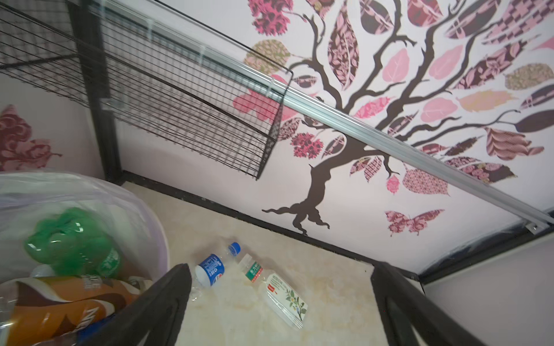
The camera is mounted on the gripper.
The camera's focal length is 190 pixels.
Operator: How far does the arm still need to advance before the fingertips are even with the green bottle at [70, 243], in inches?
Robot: ~4.8 inches
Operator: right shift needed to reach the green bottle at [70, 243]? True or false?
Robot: false
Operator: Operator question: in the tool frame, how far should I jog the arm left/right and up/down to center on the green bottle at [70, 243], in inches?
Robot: left: 10.5 inches, then down: 4.2 inches
